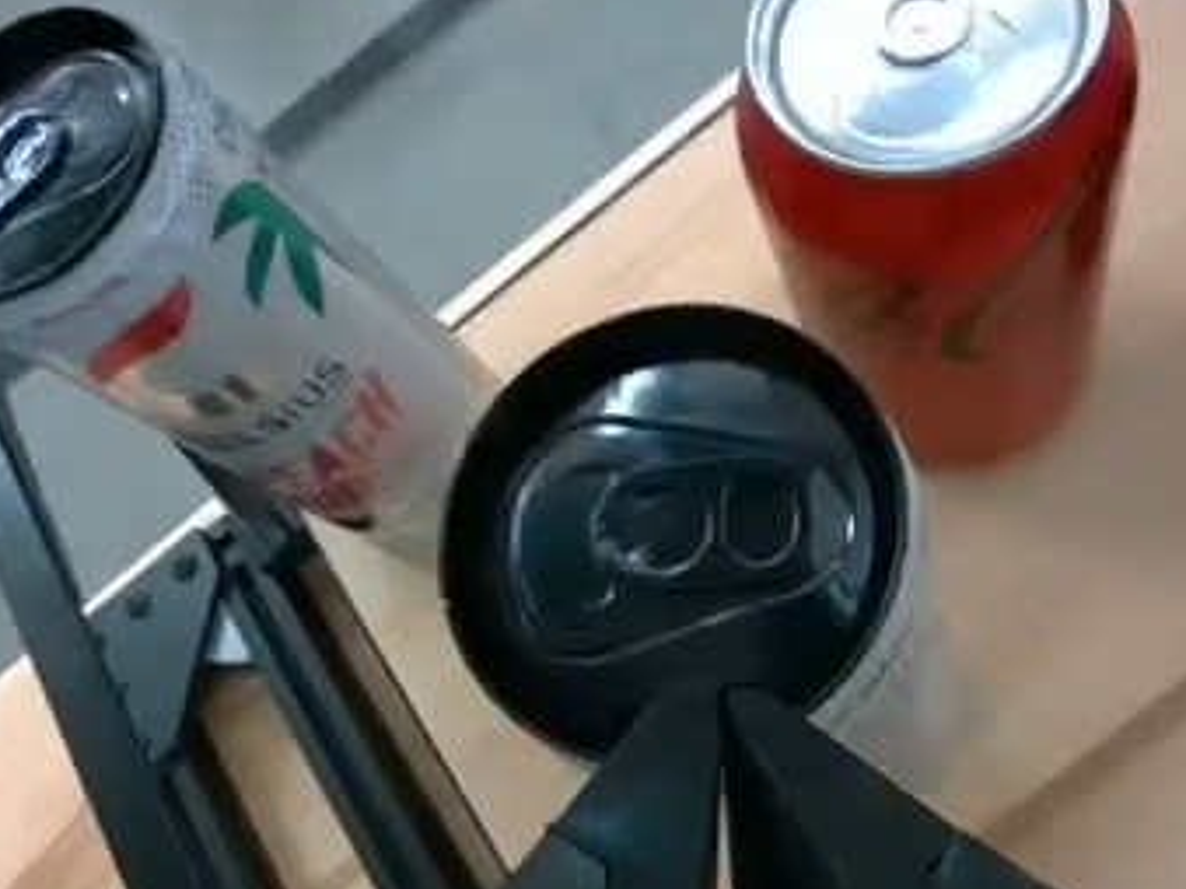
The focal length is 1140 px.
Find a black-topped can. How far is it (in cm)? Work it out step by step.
Location: (687, 505)
Opposite edges: (446, 511), (923, 557)
Apparent size = √((923 - 446)² + (557 - 511)²) = 479 px
Real size ≈ 5.6 cm
Depth = focal length · real size / apparent size = 1140 · 5.6 / 479 = 13.3 cm
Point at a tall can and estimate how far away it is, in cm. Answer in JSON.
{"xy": [120, 246], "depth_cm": 17.1}
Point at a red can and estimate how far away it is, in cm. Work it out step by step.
Location: (935, 96)
Opposite edges: (750, 182), (1117, 182)
Apparent size = 1117 - 750 = 367 px
Real size ≈ 5.8 cm
Depth = focal length · real size / apparent size = 1140 · 5.8 / 367 = 18.0 cm
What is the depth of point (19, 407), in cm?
161.4
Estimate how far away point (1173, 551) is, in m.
0.26
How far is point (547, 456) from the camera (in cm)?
13.5
